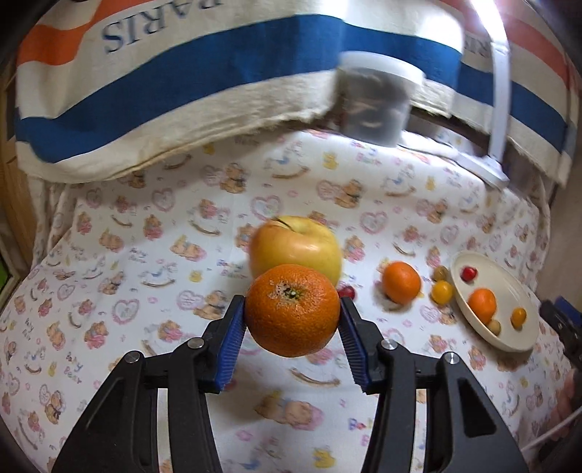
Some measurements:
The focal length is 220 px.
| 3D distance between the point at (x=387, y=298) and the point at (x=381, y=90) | 0.235 m |
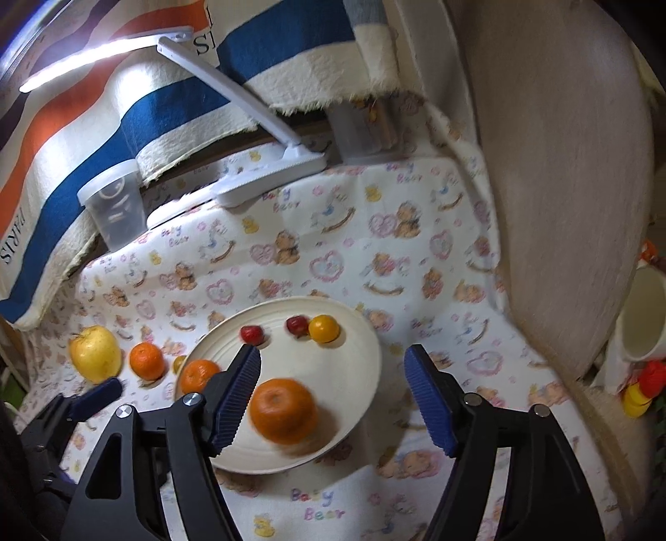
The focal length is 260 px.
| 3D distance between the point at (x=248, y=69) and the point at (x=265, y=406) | 0.297 m |
